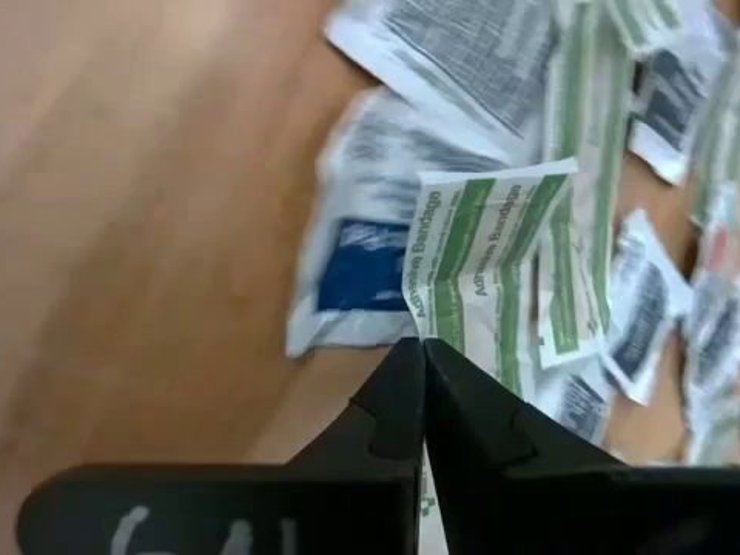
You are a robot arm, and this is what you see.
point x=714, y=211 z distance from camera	17.4 cm
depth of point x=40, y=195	6.5 cm
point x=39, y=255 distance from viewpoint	6.6 cm
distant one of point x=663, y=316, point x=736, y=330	point x=736, y=330
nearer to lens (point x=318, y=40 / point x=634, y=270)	point x=318, y=40
